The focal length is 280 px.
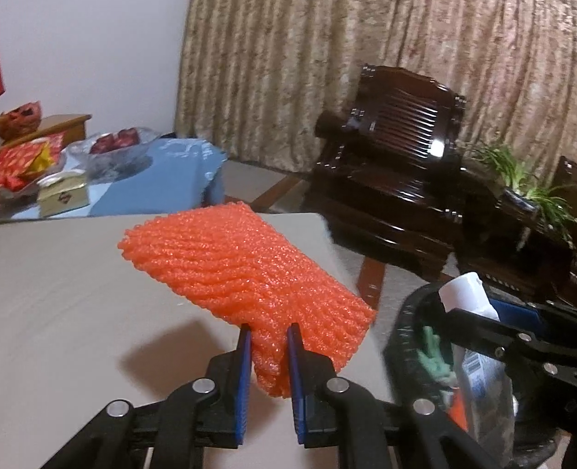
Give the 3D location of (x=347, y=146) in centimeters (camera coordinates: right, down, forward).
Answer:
(30.7, -45.5, 138.4)

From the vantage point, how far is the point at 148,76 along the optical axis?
1.782 m

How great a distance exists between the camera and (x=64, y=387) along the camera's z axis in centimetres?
19.3

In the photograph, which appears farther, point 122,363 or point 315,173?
point 315,173

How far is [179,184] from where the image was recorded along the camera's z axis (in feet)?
2.061

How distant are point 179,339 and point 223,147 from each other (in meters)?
2.228

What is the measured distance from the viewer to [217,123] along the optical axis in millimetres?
2214

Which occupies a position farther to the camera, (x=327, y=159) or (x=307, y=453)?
(x=327, y=159)

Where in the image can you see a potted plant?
(517, 180)

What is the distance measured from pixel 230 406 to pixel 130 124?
2299mm

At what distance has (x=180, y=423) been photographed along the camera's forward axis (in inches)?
2.24

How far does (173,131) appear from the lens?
7.691ft

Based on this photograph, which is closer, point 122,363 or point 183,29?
point 122,363

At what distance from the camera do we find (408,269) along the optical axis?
135.5cm

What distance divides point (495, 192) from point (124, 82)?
2.519 meters

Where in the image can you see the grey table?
[16,313]

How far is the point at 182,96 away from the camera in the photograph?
218.9 cm

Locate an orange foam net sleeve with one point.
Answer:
[250, 277]

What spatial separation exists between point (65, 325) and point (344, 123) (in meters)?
1.250

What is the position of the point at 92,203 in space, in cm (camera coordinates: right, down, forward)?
(-42.0, -7.7, 50.1)

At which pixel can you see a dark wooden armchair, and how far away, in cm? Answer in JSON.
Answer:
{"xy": [398, 166], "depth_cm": 164.6}
